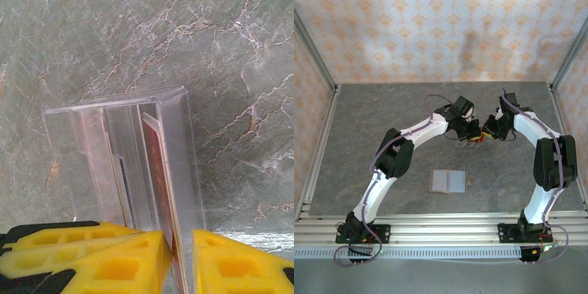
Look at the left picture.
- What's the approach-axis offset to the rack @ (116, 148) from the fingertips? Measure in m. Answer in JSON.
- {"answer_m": 0.104}
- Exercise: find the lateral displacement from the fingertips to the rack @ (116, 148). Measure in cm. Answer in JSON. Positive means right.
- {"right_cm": -4.7}
